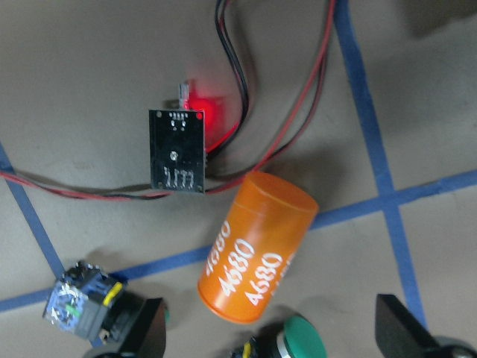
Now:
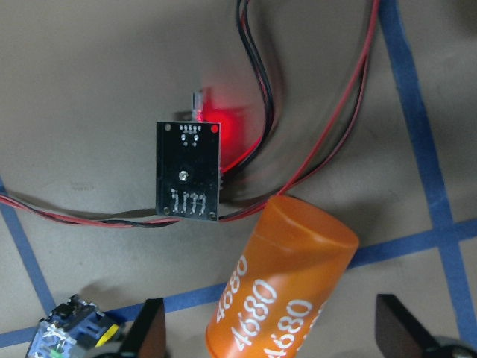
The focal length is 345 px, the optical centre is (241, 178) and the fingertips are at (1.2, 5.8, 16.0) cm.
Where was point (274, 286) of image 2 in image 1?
[252, 244]
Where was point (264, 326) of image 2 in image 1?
[245, 275]
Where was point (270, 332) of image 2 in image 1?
[250, 279]
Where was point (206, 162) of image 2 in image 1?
[193, 144]
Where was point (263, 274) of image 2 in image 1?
[243, 235]
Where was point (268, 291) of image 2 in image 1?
[247, 248]
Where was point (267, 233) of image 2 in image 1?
[245, 202]
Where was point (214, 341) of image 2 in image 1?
[205, 290]
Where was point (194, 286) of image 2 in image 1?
[186, 248]
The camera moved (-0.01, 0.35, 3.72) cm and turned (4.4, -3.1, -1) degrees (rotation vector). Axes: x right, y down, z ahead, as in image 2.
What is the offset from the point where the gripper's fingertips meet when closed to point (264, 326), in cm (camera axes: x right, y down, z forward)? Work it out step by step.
Match in image 1: (245, 275)
Lens distortion: small
With the camera's turn undone = (245, 275) rotated by (-4.4, 3.1, 1) degrees = (262, 305)
Shift in y = 305 - 326 = -21 px
Pixels from centre = 305 - 178 = 127 px
Depth = (focal length * move down - pixels from centre * move ahead) / shift = (345 * 0.35 - 127 * 3.72) / (-21) = (120.75 - 472.44) / (-21) = -351.69 / (-21) = 16.7 cm
Right of the camera = (x - centre x) * depth / focal length = (264 - 241) * 16.7 / 345 = 1.1 cm
Down from the camera = (y - centre y) * depth / focal length = (326 - 178) * 16.7 / 345 = 7.2 cm
From the fingertips = (right, down, depth) - fingertips = (1.1, 7.2, 16.7) - (1.2, 5.8, 16.0) = (-0.1, 1.4, 0.7) cm
Between the fingers? maybe
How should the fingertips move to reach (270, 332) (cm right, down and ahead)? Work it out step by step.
Match in image 1: (250, 279)
Lens distortion: small
With the camera's turn undone = (250, 279) rotated by (-4.4, 3.1, 1) degrees = (267, 309)
Shift in y = 309 - 332 = -23 px
Pixels from centre = 309 - 178 = 131 px
Depth = (focal length * move down - pixels from centre * move ahead) / shift = (345 * 0.35 - 131 * 3.72) / (-23) = (120.75 - 487.32) / (-23) = -366.57 / (-23) = 15.9 cm
Right of the camera = (x - centre x) * depth / focal length = (270 - 241) * 15.9 / 345 = 1.3 cm
Down from the camera = (y - centre y) * depth / focal length = (332 - 178) * 15.9 / 345 = 7.1 cm
From the fingertips = (right, down, depth) - fingertips = (1.3, 7.1, 15.9) - (1.2, 5.8, 16.0) = (0.1, 1.3, -0.1) cm
Between the fingers? maybe
